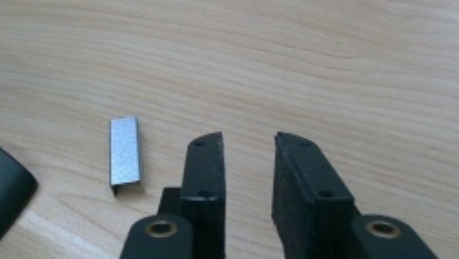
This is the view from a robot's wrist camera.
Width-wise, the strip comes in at 0.5 in.
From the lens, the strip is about 6.6 in away.
